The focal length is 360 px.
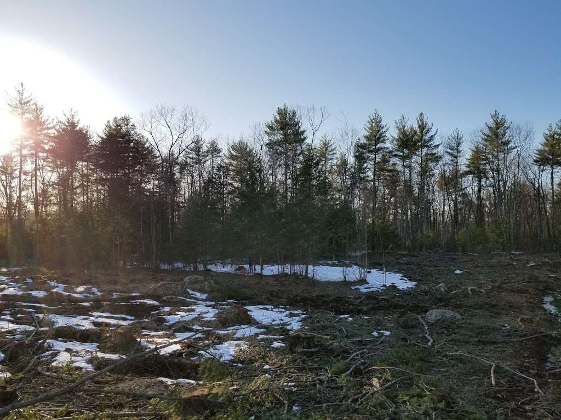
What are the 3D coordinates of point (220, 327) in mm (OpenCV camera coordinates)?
(-1291, 2529, 7816)

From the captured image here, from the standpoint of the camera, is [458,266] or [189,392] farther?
[458,266]

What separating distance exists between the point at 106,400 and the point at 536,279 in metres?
17.0

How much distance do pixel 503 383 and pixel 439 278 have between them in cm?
1388

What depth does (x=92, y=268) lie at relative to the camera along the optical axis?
2148cm

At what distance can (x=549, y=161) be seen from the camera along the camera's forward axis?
1216 inches

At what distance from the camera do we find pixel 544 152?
31281 mm

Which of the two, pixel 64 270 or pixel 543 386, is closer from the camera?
pixel 543 386

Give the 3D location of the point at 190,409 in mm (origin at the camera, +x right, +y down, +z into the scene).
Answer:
(-888, 1969, 3580)

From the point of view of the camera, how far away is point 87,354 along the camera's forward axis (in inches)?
225

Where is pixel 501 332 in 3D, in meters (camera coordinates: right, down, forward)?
(4.55, 2.52, 7.48)

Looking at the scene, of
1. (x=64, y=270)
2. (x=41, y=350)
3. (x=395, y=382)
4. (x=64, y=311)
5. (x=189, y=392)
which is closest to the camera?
(x=189, y=392)

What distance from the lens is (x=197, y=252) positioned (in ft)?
71.3

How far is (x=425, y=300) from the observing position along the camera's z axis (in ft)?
39.8

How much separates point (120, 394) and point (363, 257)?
63.0 feet

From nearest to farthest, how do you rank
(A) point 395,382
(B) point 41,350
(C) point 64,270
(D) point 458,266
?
1. (A) point 395,382
2. (B) point 41,350
3. (C) point 64,270
4. (D) point 458,266

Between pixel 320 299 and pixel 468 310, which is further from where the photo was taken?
pixel 320 299

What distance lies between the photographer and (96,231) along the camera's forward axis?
21.9 metres

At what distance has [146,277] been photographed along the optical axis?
18328mm

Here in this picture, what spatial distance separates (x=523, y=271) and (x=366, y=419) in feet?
61.5

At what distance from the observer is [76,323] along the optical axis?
25.0 feet

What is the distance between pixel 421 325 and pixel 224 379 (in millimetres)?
5369

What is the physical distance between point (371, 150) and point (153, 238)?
18.7m
